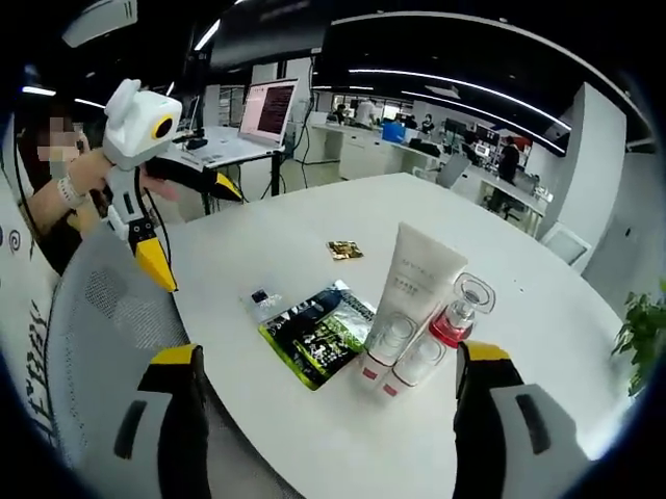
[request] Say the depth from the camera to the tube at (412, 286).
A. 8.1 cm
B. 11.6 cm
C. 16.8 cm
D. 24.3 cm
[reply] C
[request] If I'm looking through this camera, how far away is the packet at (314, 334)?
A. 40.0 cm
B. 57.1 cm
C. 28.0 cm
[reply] C
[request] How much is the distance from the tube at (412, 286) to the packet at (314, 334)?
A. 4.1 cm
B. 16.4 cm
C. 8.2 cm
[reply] B
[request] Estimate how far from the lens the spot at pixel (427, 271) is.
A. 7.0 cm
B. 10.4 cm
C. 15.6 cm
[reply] C
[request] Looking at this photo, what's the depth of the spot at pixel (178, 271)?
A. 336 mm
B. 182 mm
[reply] A
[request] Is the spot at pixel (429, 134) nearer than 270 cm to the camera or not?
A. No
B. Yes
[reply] A
